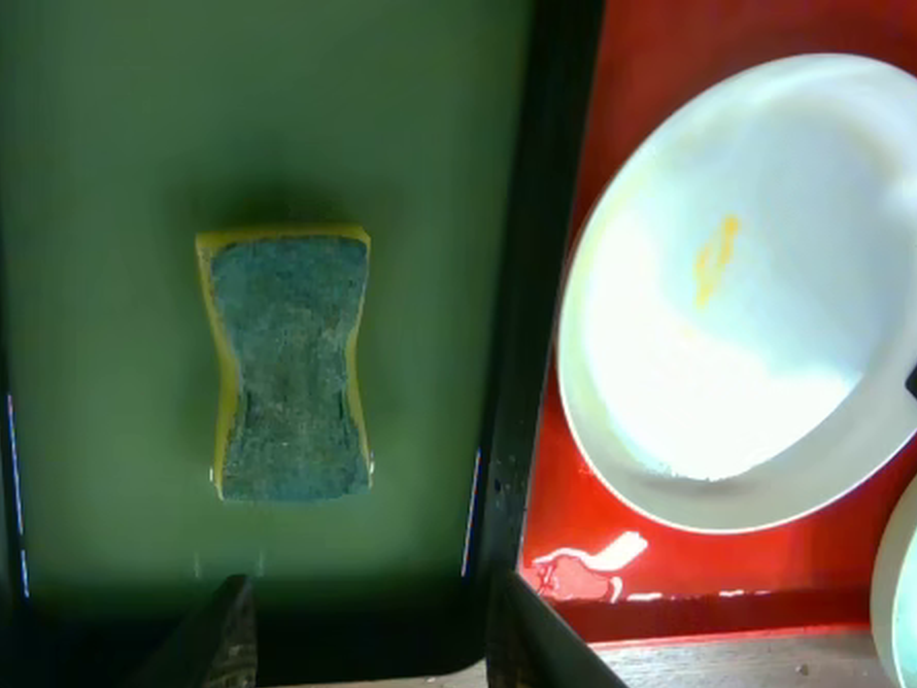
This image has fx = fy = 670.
Q1. Is the tray at x=648, y=583 less than 10 cm away from the gripper tips or not? True or false?
A1. False.

Q2. Relative to my fingertips, how far to the side is the sponge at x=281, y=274, in centimetres?
A2. 3.0 to the left

Q3. For the gripper to line up with the sponge, what vertical move in the gripper's frame is needed, in centimetres?
A3. 0.7 up

Q4. How far must you still advance to be level with the sponge, in centimetres? Just the number.
A4. 13.2

